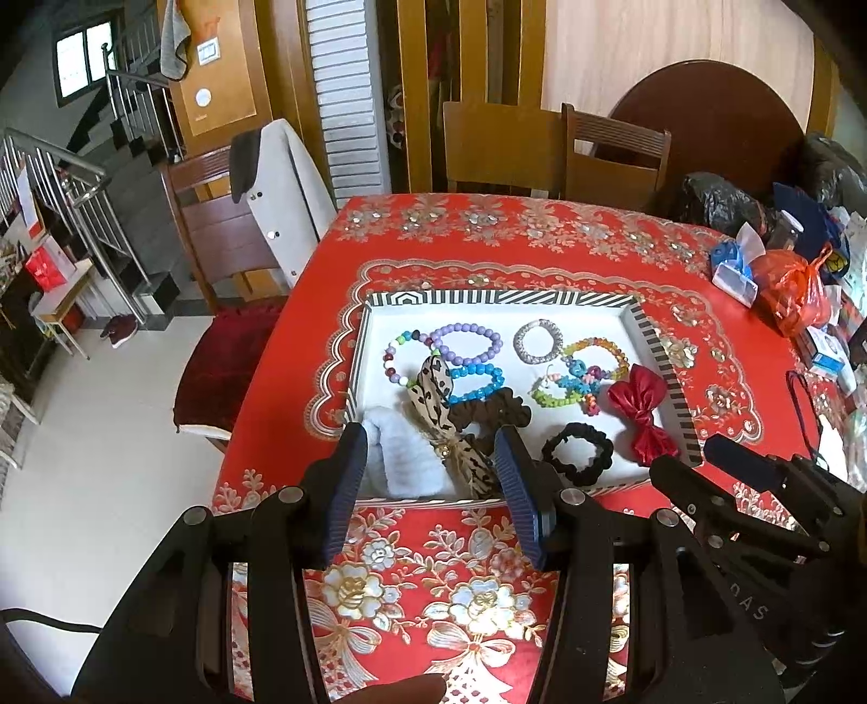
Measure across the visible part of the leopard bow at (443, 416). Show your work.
Real size ≈ 11.9 cm
Endpoints: (421, 367), (479, 497)
Apparent size = √((479 - 421)² + (497 - 367)²) = 142 px
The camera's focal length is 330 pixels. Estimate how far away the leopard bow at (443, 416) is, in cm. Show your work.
Depth = focal length · real size / apparent size = 330 · 11.9 / 142 = 27.7 cm
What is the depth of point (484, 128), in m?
0.82
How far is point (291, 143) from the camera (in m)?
0.65
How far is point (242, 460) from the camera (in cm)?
28.2
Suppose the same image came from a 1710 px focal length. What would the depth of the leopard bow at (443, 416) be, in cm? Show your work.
Depth = focal length · real size / apparent size = 1710 · 11.9 / 142 = 143.3 cm
